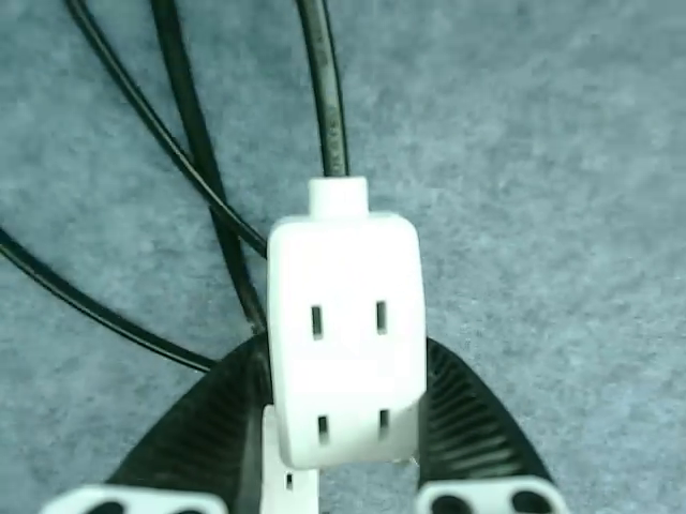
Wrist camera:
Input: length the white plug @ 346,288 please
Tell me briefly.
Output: close to 5.8 cm
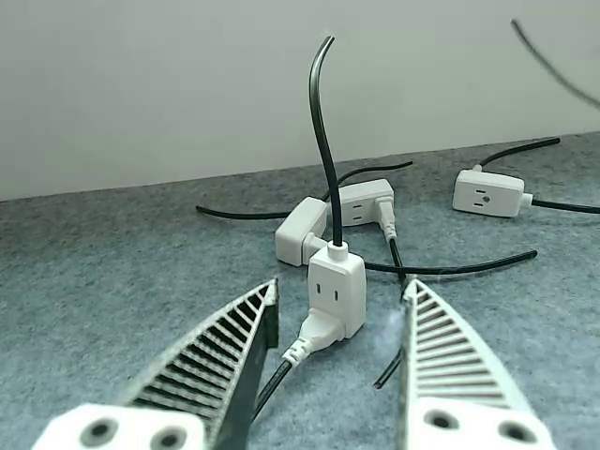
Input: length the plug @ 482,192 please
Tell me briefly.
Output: close to 5.9 cm
